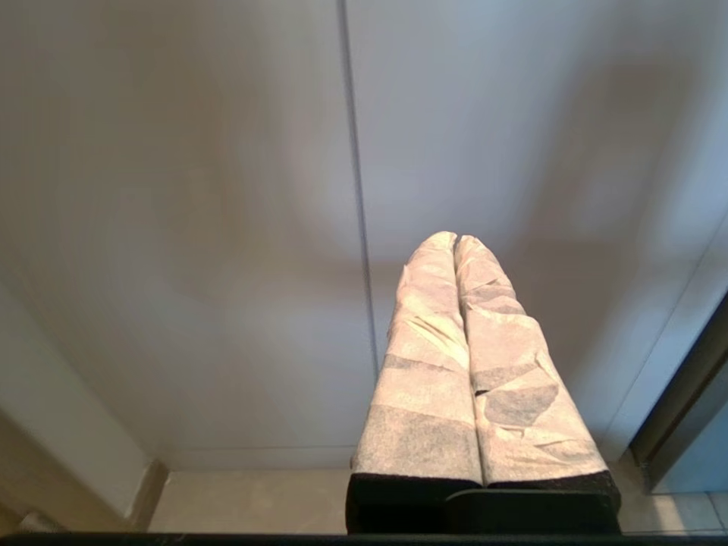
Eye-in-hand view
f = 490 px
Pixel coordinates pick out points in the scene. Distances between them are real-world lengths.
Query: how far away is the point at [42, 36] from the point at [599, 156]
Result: approximately 21.5in
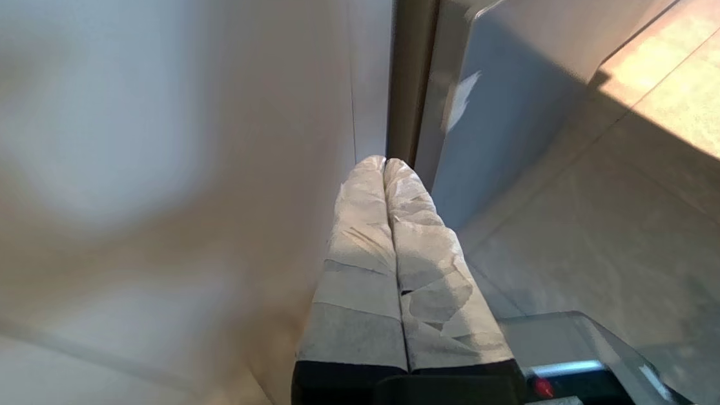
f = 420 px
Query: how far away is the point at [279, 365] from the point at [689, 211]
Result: approximately 46.9in
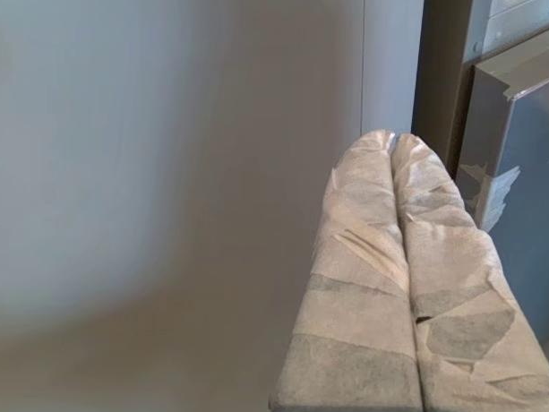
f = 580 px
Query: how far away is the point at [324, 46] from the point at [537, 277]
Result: approximately 22.6in
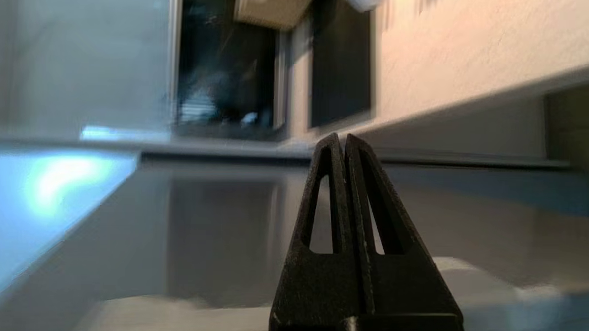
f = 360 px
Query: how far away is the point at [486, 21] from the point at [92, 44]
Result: approximately 54.6in
